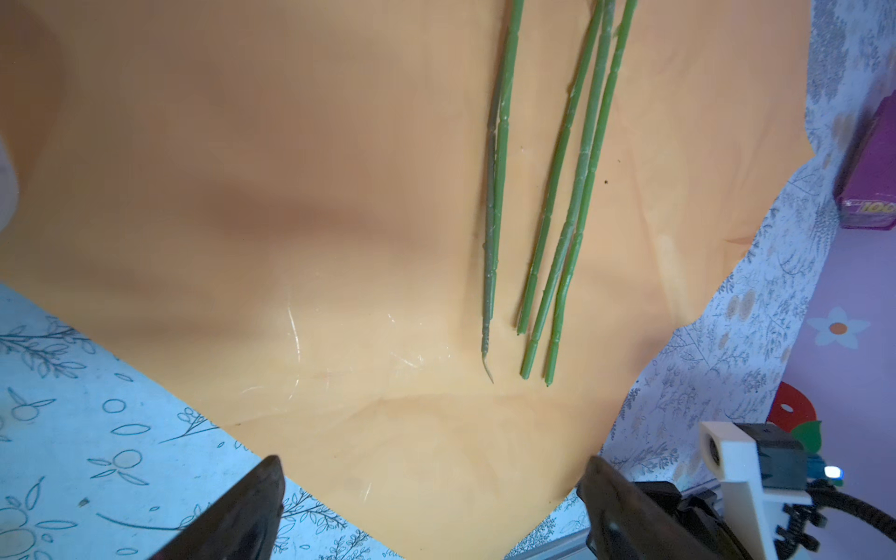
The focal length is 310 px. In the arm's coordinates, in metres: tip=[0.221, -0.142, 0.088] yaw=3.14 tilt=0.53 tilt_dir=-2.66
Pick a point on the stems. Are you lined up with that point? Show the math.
Stems: at (581, 169)
Where the gripper would land: (361, 365)
Offset right in the image: about 0.148 m
Offset up in the image: about 0.098 m
Image right, in the arm's axes = (cos(yaw), sin(yaw)) = (cos(3.14), sin(3.14)) = (-1.000, 0.002)
Image up, in the arm's axes = (-sin(yaw), cos(yaw)) = (-0.002, -1.000)
Move = offset right * image right + offset up * image up = 0.148 * (-1.000, 0.002) + 0.098 * (-0.002, -1.000) = (-0.148, -0.098) m
Target = tip + move = (0.221, -0.142) + (-0.148, -0.098) = (0.073, -0.240) m
Distance to move = sqrt((-0.148)^2 + (-0.098)^2) = 0.178 m
Lined up (within 0.02 m)? 0.178 >= 0.02, so no
